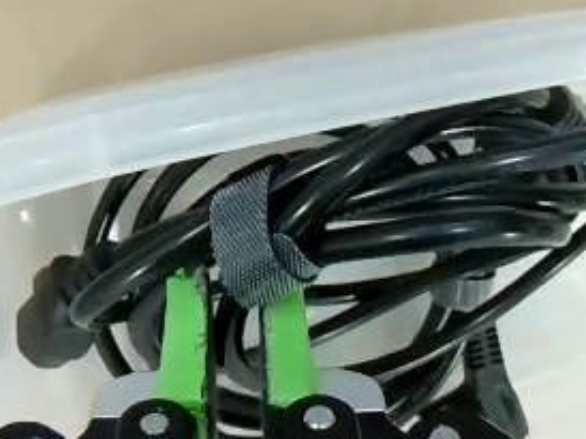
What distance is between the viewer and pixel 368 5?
24.5cm

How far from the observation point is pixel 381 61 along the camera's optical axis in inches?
5.36

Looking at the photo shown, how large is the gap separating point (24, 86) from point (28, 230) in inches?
1.73

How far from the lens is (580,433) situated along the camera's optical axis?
31.2cm

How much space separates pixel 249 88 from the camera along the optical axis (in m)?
0.13

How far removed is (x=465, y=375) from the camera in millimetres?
272

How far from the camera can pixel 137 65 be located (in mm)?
231

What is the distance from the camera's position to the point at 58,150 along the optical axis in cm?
11.9

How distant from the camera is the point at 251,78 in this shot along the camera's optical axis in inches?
5.19

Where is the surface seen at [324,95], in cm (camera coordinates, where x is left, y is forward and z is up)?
(-0.5, 13.1, 2.1)

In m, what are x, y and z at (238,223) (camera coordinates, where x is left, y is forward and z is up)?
(0.010, 0.149, -0.001)

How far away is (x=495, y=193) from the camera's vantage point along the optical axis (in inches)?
6.45

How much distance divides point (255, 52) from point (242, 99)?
0.383 ft

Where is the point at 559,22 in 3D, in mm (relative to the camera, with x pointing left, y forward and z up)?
(-55, 149, 39)
